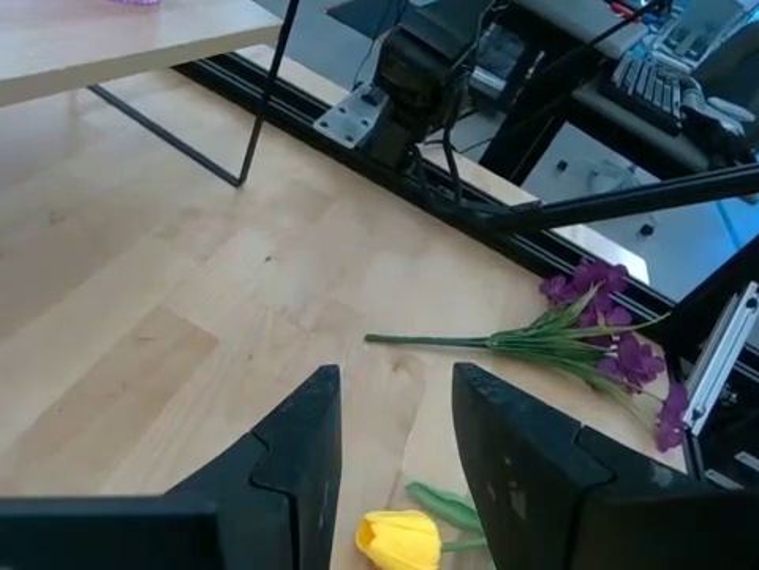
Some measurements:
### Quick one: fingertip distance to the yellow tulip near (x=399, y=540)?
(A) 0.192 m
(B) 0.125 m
(A)

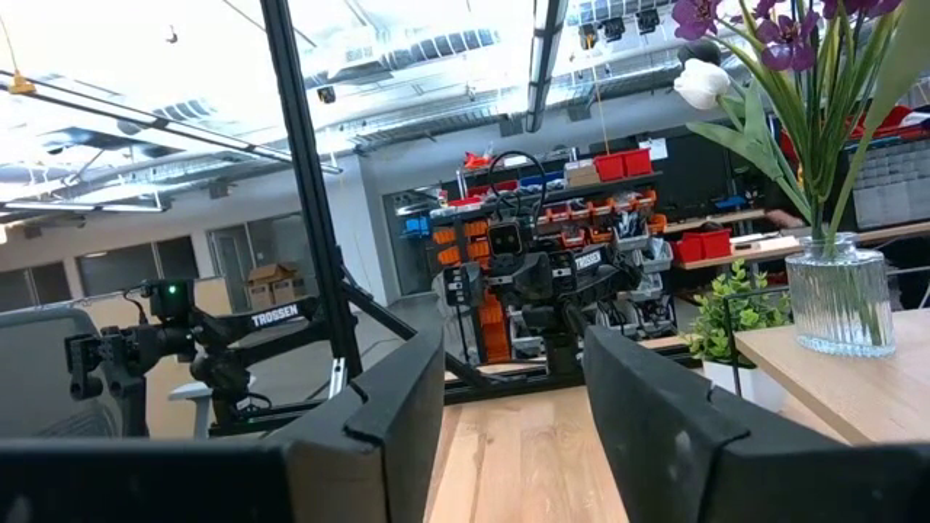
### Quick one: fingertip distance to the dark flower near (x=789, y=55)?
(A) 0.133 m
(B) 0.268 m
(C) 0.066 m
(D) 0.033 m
(B)

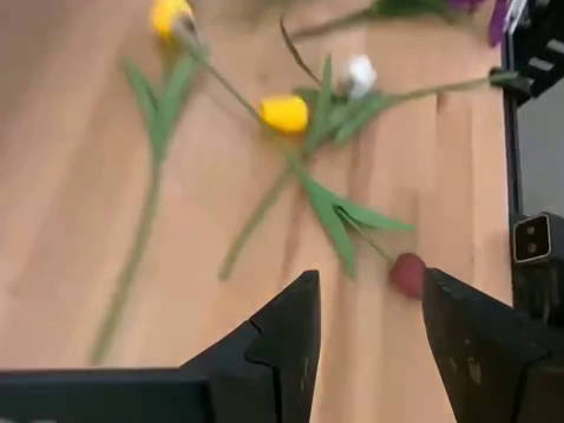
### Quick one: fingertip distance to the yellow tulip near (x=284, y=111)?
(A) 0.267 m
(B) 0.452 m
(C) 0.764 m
(A)

